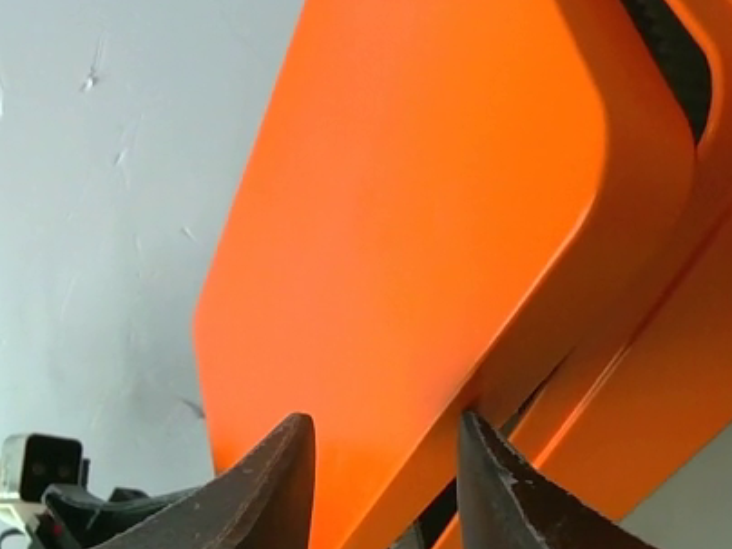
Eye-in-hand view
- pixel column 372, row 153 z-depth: 20 cm
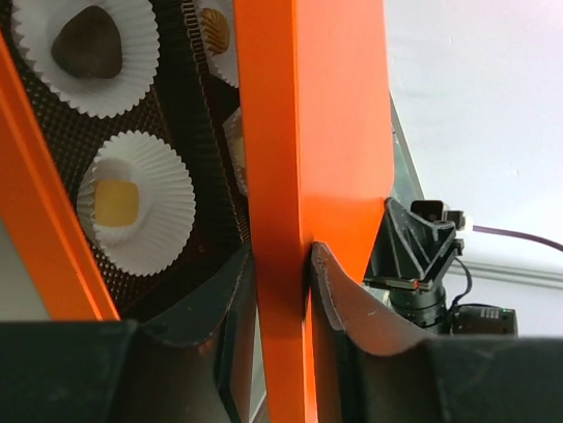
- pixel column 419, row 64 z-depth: 57 cm
